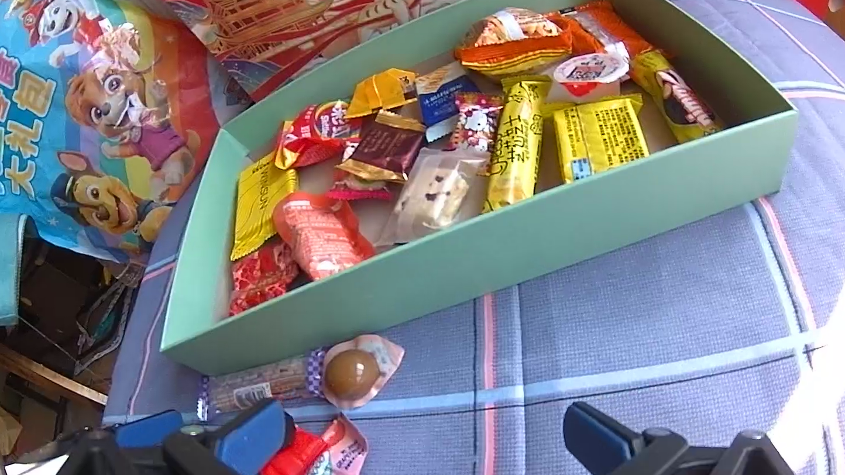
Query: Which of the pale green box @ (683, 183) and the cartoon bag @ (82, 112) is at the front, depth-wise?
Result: pale green box
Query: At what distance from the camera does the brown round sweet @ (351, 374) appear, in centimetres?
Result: 22.5
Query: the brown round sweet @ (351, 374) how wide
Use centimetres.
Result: 2.6
